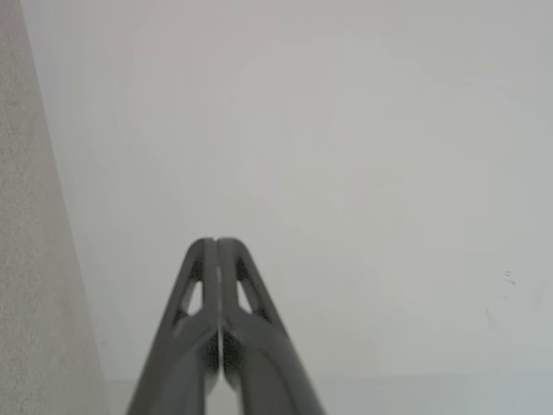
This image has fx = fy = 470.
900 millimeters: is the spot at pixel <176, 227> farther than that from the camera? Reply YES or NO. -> NO
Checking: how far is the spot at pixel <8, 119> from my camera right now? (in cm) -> 29.7 centimeters
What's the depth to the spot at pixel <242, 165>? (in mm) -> 584 millimeters
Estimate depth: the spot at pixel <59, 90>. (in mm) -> 500 millimeters
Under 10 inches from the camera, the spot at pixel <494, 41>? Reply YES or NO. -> NO
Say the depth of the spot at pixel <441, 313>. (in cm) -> 74.7 centimeters
